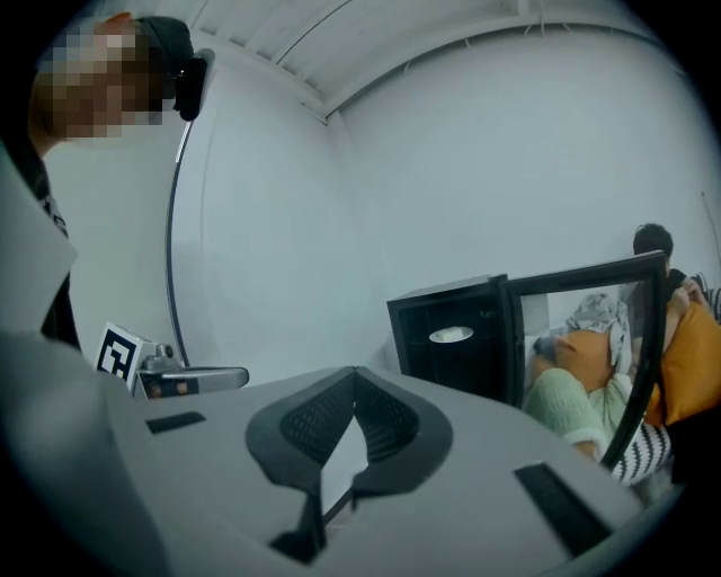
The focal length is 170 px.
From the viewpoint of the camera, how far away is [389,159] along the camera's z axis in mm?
1056

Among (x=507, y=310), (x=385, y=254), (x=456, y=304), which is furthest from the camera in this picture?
(x=385, y=254)

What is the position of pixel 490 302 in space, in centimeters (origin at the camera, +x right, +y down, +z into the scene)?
(40.7, 5.1, 46.1)

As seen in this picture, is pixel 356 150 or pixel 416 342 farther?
pixel 356 150

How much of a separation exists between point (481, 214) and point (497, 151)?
1.383 ft

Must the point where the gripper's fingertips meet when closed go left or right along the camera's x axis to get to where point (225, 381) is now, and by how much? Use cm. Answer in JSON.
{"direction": "left", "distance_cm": 16.8}

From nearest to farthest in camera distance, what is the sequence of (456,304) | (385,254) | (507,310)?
(507,310)
(456,304)
(385,254)

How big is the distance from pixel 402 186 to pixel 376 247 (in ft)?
1.48

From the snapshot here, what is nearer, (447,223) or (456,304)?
(456,304)

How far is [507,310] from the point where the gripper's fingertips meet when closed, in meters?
0.45

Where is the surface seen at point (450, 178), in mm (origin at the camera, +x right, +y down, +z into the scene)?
(534, -650, 857)

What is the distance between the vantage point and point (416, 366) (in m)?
0.60

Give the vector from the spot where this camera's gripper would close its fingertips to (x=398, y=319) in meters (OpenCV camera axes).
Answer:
(0.141, 0.067, 0.497)

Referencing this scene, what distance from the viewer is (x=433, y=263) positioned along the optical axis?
38.24 inches

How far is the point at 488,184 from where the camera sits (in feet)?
2.44

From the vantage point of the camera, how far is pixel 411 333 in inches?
24.31

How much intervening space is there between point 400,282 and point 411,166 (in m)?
0.79

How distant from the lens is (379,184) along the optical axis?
3.669ft

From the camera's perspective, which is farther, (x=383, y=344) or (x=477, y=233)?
(x=383, y=344)

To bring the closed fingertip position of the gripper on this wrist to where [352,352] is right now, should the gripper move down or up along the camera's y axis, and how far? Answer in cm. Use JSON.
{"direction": "down", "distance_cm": 33.0}

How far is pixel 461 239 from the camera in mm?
870

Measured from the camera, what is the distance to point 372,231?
1.16 m

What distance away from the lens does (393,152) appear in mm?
1030

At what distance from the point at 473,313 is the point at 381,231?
2.683 ft

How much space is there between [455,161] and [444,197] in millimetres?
251

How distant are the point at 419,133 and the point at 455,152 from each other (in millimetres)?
309

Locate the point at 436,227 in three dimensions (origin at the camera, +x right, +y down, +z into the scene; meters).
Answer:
(0.449, -0.355, 0.940)
